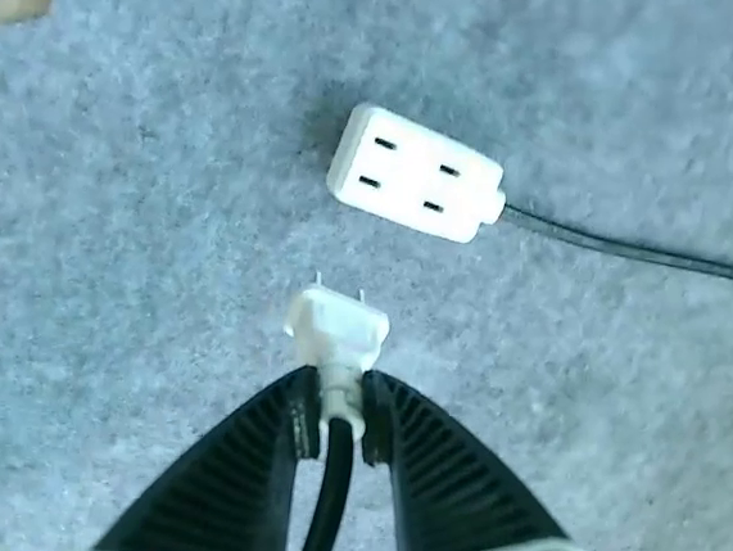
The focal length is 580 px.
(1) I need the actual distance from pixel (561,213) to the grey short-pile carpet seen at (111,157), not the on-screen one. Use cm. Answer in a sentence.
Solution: A straight line from pixel (561,213) to the grey short-pile carpet seen at (111,157) would be 15.1cm long.
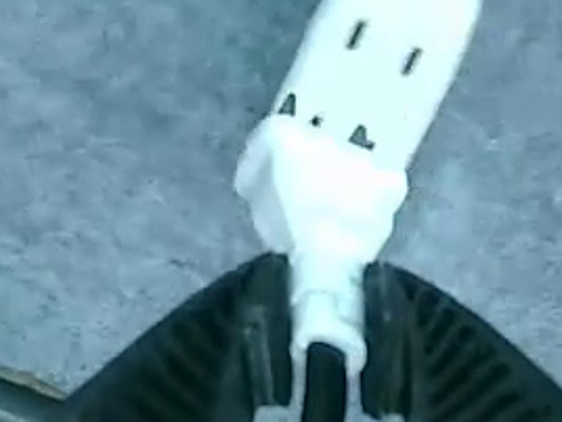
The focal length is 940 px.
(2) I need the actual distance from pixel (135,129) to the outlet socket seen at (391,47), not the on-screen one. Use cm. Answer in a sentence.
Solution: A straight line from pixel (135,129) to the outlet socket seen at (391,47) would be 7.0cm long.
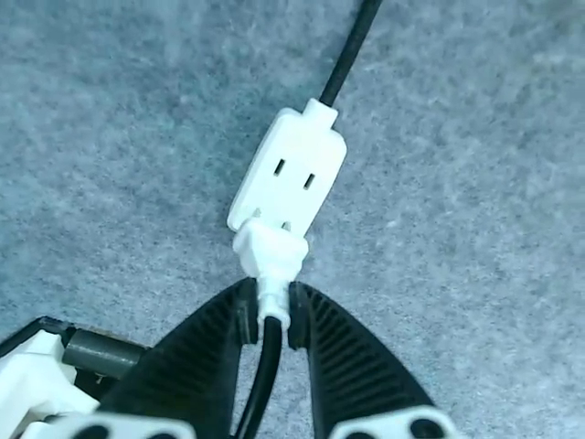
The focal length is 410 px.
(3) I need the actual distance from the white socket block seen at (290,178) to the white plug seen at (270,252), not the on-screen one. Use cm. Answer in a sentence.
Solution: A straight line from the white socket block seen at (290,178) to the white plug seen at (270,252) would be 2.9cm long.
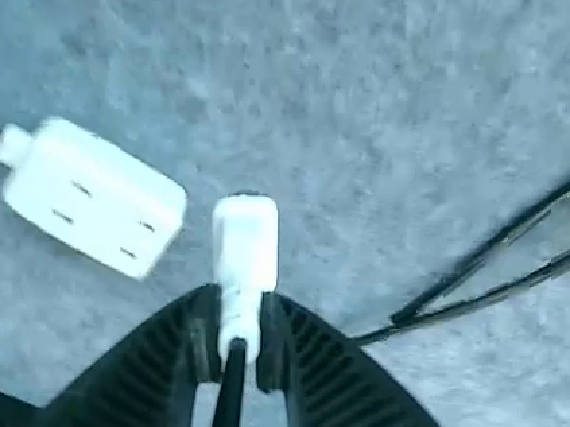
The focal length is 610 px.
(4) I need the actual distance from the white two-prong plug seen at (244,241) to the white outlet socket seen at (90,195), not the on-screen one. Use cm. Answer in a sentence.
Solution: A straight line from the white two-prong plug seen at (244,241) to the white outlet socket seen at (90,195) would be 6.9cm long.
